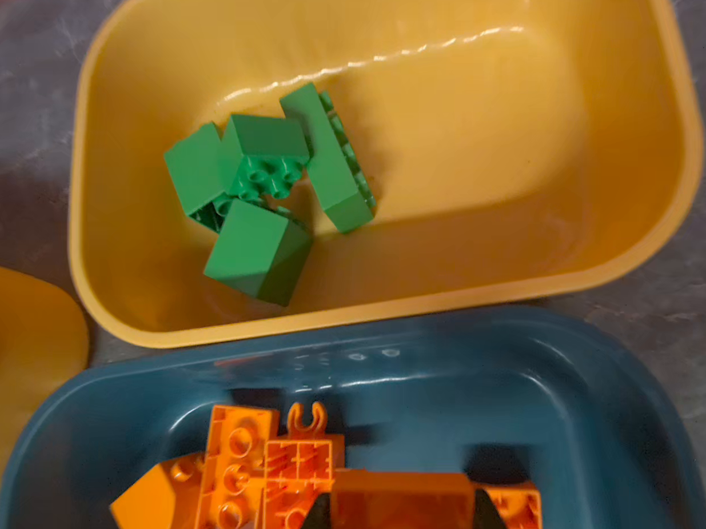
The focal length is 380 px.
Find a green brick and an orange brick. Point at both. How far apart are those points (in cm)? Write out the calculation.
Green brick: pixel (260, 249), depth ~ 18.1 cm
Orange brick: pixel (242, 428), depth ~ 18.6 cm
Difference across the image ~ 8.1 cm
Depth difference = 18.6 - 18.1 = 0.5 cm
Straight-line distance = sqrt(difference across the image**2 + depth difference**2) = sqrt(8.1**2 + 0.5**2) = 8.1 cm
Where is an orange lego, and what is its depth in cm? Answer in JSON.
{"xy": [402, 516], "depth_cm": 8.0}
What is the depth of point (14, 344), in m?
0.181
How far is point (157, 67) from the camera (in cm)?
19.8
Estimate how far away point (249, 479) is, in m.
0.174
